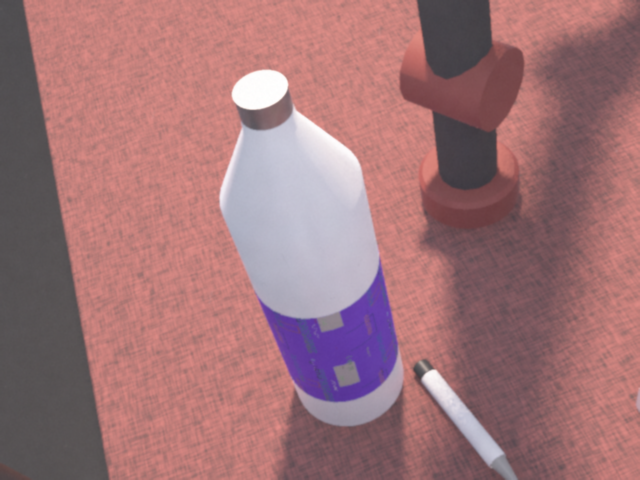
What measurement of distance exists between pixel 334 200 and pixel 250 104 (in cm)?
7.6

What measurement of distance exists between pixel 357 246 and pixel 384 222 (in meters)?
0.272

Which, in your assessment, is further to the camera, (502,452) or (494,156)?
(494,156)

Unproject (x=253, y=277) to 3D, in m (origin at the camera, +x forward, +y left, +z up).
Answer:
(0.537, 0.042, -0.024)

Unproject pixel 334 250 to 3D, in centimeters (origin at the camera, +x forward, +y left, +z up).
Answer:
(50.1, -0.9, -0.6)

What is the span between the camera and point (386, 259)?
0.758 meters

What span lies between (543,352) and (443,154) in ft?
0.606

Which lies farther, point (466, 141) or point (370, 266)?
point (466, 141)

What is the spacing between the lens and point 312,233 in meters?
0.484

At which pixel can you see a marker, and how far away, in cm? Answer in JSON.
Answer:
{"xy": [463, 419], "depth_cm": 63.5}

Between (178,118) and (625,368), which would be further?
(178,118)

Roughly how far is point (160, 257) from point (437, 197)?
26.7 centimetres

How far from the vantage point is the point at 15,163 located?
1893 millimetres

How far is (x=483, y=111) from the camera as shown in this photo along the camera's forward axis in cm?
64.8

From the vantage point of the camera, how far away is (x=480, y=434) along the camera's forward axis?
24.60 inches

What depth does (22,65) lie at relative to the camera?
6.955 feet

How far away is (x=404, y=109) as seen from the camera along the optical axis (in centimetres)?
87.3

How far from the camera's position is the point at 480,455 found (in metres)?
0.624
